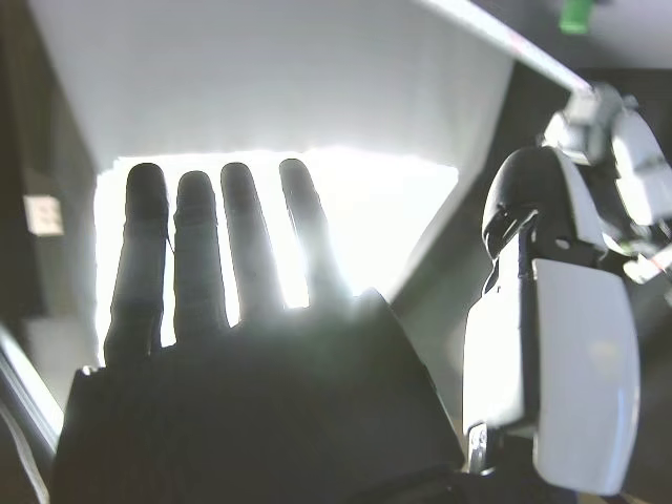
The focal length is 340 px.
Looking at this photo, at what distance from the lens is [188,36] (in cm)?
27.9

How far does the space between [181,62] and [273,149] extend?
0.12 meters

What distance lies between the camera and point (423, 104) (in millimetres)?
455

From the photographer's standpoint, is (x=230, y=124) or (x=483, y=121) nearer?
(x=230, y=124)

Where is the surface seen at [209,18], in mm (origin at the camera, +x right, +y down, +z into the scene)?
(-112, -221, 281)

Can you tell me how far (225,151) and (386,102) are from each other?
213 millimetres

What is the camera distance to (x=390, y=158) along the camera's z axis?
0.47 m

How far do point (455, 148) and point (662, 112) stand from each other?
411mm

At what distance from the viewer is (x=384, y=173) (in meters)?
0.48

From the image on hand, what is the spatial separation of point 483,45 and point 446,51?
7.8 centimetres

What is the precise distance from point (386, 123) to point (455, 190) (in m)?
0.25

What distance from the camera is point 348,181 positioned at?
45.5 centimetres

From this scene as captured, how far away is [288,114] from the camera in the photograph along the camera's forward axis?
14.15 inches

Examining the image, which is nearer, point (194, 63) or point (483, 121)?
point (194, 63)

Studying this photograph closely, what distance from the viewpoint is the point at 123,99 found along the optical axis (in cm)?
27.4

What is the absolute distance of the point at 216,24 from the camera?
287 millimetres

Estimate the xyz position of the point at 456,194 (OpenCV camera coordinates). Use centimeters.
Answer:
(22.9, -14.7, 64.4)

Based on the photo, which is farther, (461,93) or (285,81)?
(461,93)

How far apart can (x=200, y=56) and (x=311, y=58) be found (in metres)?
0.11

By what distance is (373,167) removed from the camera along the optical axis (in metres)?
0.46

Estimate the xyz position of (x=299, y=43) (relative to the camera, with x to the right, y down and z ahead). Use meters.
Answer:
(-0.038, -0.231, 0.332)
